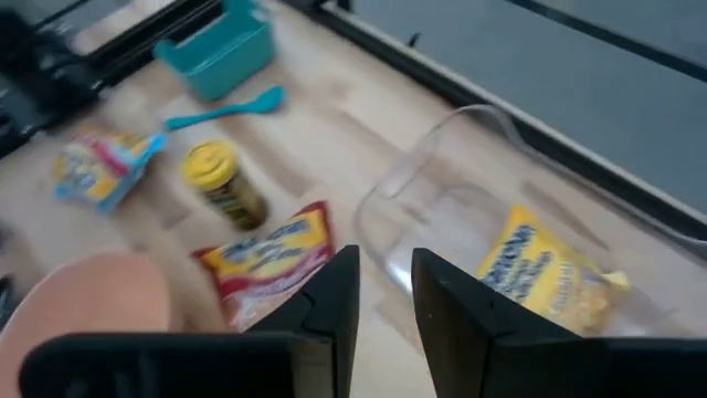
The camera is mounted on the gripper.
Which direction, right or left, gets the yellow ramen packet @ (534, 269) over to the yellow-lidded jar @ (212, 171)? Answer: left
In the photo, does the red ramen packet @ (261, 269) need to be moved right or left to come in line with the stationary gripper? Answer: right
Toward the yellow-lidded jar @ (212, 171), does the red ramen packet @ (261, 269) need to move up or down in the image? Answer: up
